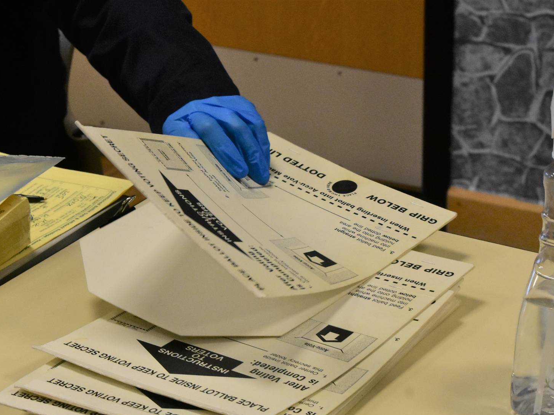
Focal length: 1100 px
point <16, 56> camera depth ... 150.4 cm
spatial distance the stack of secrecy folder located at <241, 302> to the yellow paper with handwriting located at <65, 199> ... 32.2 cm
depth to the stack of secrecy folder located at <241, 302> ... 92.7 cm
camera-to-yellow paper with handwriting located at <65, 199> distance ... 117.4 cm
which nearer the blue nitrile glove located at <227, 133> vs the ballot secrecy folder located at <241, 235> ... the ballot secrecy folder
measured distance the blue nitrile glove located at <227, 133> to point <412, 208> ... 20.2 cm
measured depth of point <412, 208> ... 102.6 cm
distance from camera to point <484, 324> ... 93.9 cm
